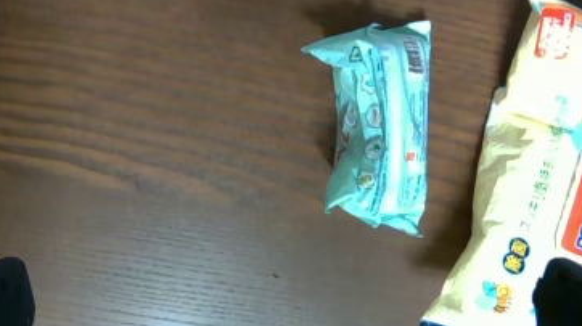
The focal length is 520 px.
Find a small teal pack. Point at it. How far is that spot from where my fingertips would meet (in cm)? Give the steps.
Where the fingertips would meet: at (273, 289), depth ≈ 9.5 cm
Small teal pack: at (377, 57), depth ≈ 28.1 cm
Forward = object depth − fingertip depth = 28.1 − 9.5 = 18.6 cm
Right of the fingertips ≈ 5.3 cm
Down from the fingertips ≈ -6.0 cm
Total distance = √(forward² + right² + down²) = √(18.6² + 5.3² + (-6.0)²) = 20.2 cm
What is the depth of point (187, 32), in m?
0.32
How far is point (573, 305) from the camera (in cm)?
8.0
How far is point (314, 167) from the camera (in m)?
0.32
